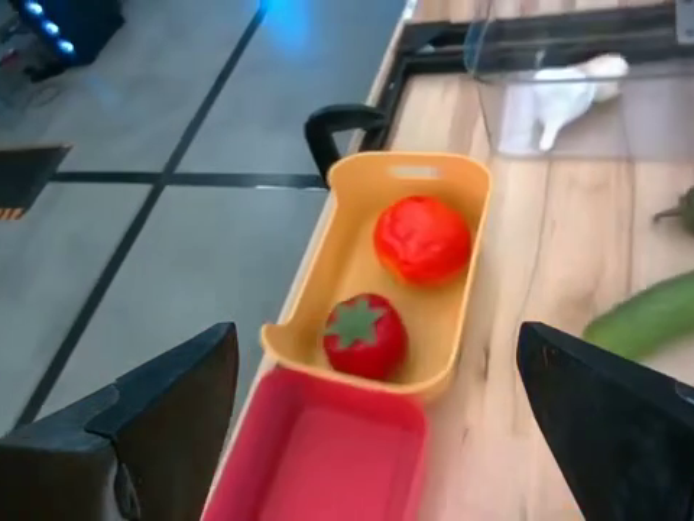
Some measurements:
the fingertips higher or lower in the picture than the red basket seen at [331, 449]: higher
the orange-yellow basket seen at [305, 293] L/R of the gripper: left
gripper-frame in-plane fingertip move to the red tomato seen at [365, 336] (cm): right 1.1, down 11.0
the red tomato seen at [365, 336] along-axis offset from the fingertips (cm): 20.7
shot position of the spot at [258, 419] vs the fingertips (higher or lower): lower
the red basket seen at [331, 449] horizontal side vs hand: left
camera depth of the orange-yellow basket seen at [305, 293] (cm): 39.8
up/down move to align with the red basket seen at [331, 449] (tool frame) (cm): down 20.4
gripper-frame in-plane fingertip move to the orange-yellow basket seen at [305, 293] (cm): left 3.6, down 10.2
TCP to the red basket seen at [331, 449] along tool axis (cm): 19.7
